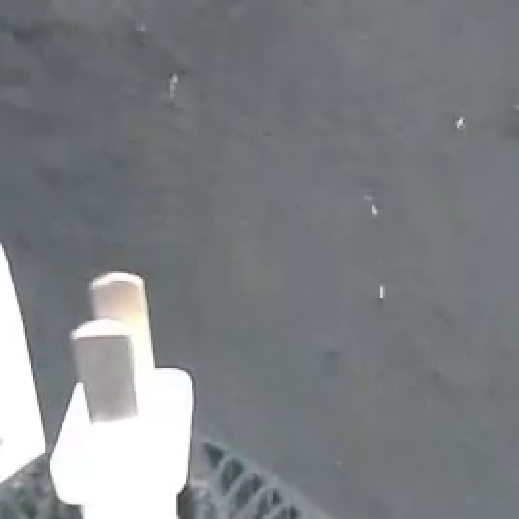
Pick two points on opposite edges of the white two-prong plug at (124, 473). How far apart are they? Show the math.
Real size ≈ 1.8 cm
Edges: (50, 469), (186, 478)
Size in pixels = sqrt((186 - 50)^2 + (478 - 469)^2) = 136 px
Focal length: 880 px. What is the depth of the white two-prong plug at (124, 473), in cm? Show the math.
Depth = focal length * real size / size in pixels = 880 * 1.8 / 136 = 11.6 cm
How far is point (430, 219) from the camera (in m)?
0.242
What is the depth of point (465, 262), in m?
0.245
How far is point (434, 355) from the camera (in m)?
0.235
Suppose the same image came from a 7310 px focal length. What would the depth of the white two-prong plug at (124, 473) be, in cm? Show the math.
Depth = focal length * real size / size in pixels = 7310 * 1.8 / 136 = 96.8 cm
